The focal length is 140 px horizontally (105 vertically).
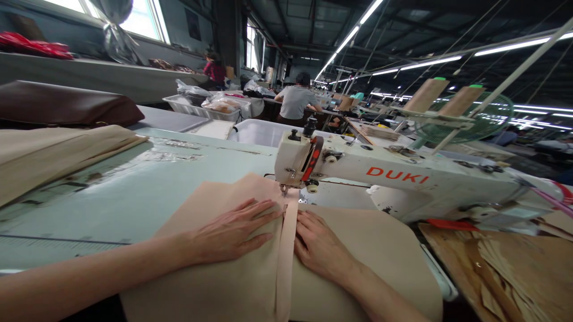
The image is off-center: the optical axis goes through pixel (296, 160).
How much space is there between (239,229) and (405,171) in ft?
0.984

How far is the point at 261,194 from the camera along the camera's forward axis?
33.9 cm

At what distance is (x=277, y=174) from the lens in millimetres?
252

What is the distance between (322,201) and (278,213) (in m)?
0.126

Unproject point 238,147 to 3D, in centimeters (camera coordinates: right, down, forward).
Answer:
(-22.8, -6.8, 54.4)

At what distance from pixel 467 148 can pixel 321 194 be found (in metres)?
2.653

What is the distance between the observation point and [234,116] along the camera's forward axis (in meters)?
1.338

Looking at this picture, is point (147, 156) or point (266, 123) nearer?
point (147, 156)

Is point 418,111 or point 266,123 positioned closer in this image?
point 418,111

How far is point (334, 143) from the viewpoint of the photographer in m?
0.226

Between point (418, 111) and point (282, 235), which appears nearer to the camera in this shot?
point (282, 235)

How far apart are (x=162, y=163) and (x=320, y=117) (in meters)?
2.140

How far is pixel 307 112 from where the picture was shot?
2.317 meters

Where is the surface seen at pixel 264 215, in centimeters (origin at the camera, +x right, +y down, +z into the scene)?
(-6.3, 14.7, 27.3)

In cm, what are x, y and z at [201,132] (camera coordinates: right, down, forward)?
(-45.9, -17.4, 66.8)

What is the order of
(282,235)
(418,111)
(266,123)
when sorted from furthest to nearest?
(266,123)
(418,111)
(282,235)

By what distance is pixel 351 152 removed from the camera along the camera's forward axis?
0.720ft

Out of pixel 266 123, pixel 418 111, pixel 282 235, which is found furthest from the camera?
pixel 266 123

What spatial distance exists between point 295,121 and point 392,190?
5.411 ft

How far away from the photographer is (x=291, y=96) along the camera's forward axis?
1540mm

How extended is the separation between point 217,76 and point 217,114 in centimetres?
299.6

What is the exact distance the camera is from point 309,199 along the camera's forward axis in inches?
14.16

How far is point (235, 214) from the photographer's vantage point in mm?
248
